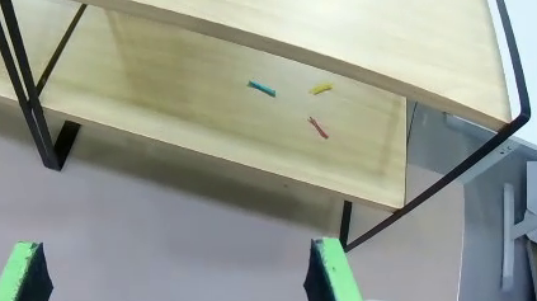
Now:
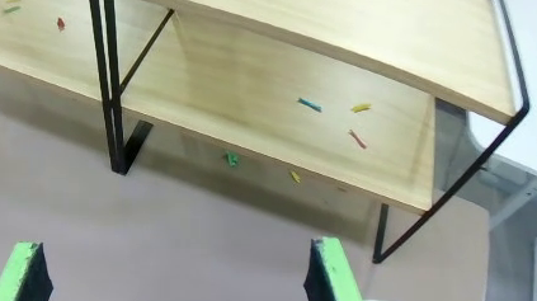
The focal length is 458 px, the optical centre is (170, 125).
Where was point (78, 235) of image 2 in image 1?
[14, 243]
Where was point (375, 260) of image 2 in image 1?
[344, 248]
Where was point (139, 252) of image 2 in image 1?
[81, 257]
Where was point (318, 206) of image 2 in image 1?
[275, 191]
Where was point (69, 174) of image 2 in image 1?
out of view
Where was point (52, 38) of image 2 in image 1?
out of view
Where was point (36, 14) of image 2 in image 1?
out of view
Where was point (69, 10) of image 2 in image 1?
out of view
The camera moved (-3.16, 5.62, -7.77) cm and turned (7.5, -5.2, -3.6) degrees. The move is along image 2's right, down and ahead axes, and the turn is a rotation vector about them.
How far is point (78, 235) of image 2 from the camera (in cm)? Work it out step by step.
Same point in image 1: (14, 243)
Lens distortion: too large to triangulate
Estimated depth ≈ 61.2 cm
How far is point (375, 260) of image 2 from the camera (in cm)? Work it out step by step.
Same point in image 1: (344, 248)
Lens distortion: too large to triangulate
Estimated depth ≈ 59.1 cm
